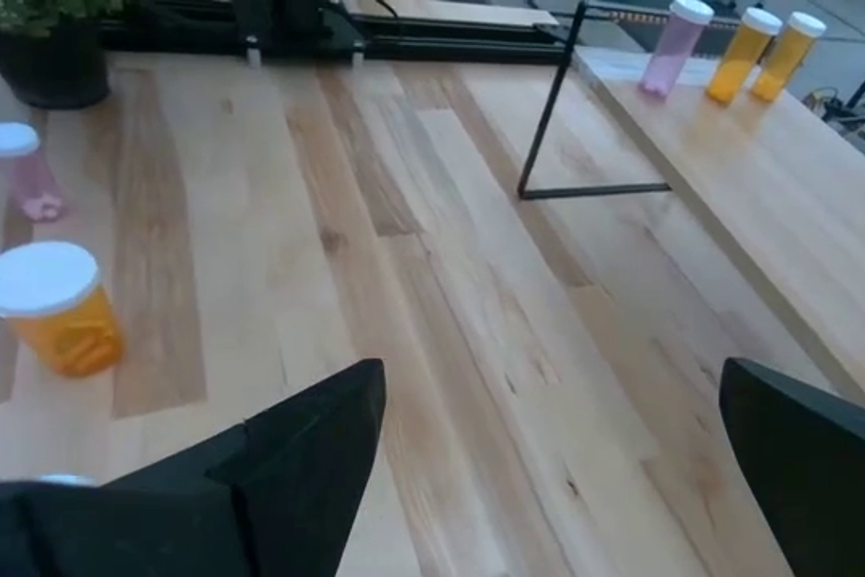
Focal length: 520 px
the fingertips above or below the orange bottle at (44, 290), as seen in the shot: Below.
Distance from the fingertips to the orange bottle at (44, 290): 272 mm.
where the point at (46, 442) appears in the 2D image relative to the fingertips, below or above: Below.
